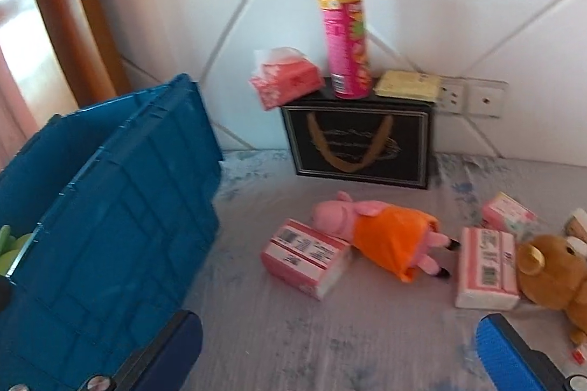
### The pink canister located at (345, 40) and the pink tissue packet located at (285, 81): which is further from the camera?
pink tissue packet

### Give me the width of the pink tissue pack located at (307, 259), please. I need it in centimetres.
12.7

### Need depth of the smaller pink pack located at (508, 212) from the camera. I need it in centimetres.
50.0

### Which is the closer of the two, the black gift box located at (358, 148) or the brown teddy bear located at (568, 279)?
brown teddy bear

